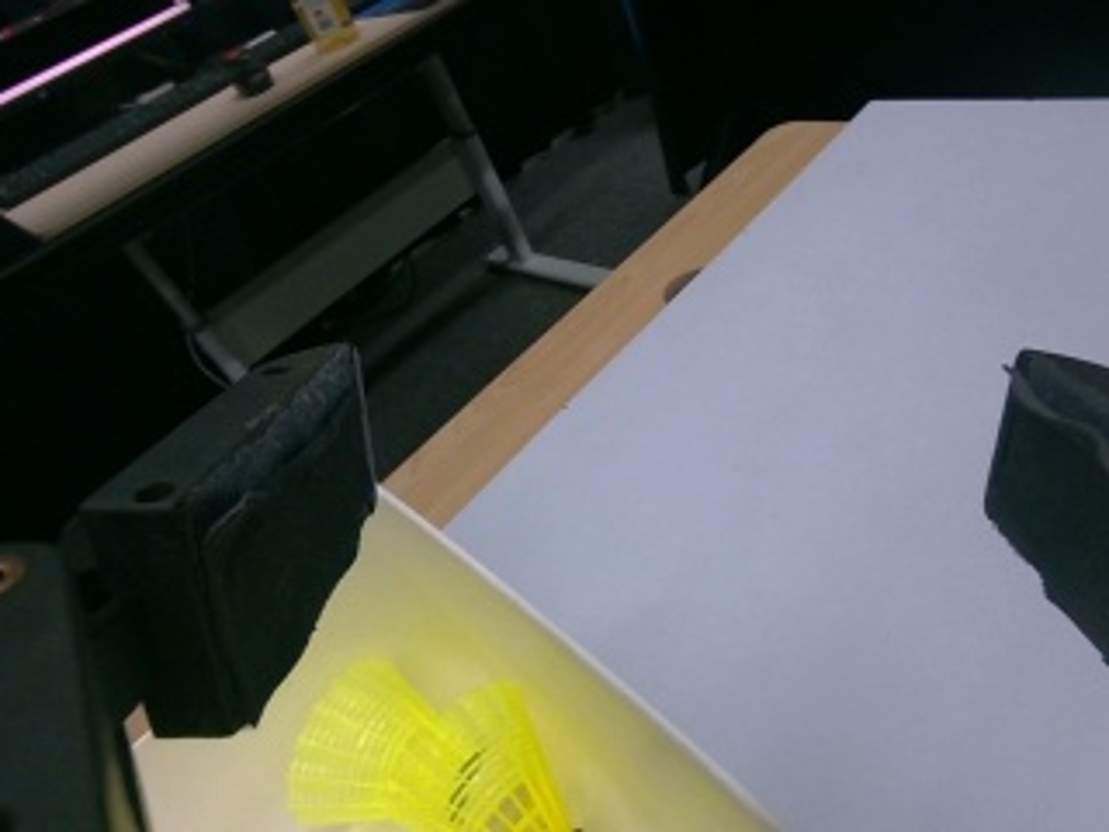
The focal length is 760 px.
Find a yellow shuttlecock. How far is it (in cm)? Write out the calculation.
Location: (414, 767)
Edges: (298, 739), (540, 754)
Apparent span = √((540 − 298)² + (754 − 739)²) = 242 px
True span ≈ 9.1 cm
Depth = focal length × true span / apparent span = 760 × 9.1 / 242 = 28.6 cm
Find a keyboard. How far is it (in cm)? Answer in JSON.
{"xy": [150, 112], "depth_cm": 123.8}
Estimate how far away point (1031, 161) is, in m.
0.500
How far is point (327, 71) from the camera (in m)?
1.088
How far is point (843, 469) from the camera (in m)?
0.365
